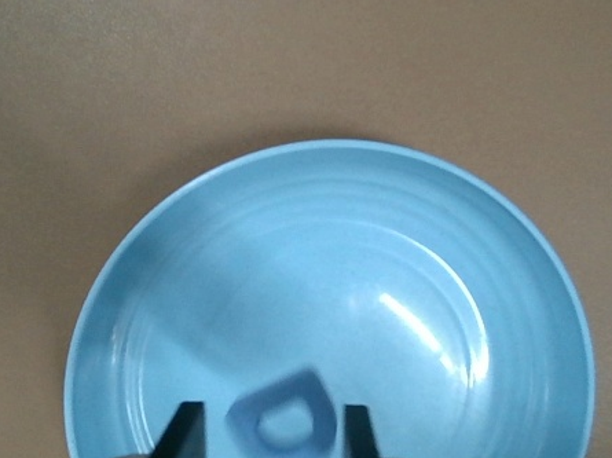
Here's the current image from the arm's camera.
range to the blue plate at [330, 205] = 20.2 cm
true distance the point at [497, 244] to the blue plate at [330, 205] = 6.5 cm
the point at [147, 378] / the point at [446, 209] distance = 13.1 cm
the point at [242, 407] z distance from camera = 21.1 cm
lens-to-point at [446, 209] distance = 19.9 cm
